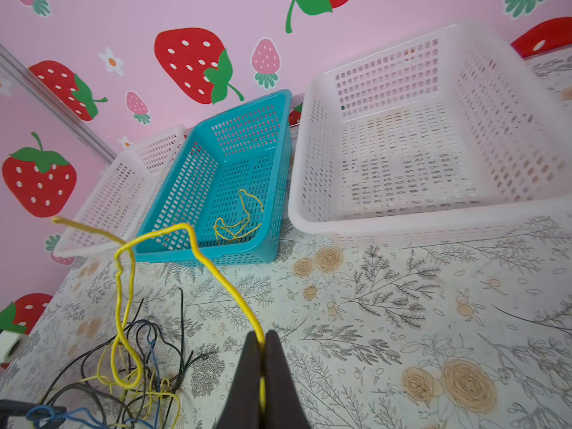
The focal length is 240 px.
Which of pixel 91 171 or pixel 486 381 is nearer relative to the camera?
pixel 486 381

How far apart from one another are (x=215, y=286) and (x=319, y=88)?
39.8cm

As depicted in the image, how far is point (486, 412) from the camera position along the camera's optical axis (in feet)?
0.760

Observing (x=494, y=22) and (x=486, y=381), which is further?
(x=494, y=22)

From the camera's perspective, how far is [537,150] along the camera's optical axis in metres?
0.259

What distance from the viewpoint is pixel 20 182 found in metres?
0.581

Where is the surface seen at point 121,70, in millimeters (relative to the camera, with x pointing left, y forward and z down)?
(426, 572, -348)

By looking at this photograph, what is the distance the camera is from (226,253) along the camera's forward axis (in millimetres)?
300

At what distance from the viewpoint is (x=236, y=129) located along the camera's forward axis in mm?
554

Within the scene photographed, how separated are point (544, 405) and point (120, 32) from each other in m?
0.846

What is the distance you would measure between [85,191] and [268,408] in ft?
3.096

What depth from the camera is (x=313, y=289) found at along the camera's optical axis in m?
0.347

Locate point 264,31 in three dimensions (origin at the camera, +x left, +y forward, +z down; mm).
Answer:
(47, 478, -348)

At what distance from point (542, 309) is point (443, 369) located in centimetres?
10.7

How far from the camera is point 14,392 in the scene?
0.444m

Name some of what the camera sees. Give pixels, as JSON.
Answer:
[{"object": "teal basket", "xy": [281, 107]}, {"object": "curled yellow wire", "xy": [236, 222]}, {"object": "yellow cable", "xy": [200, 256]}]

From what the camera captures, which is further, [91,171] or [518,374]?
[91,171]

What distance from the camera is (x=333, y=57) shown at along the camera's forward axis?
0.501 metres
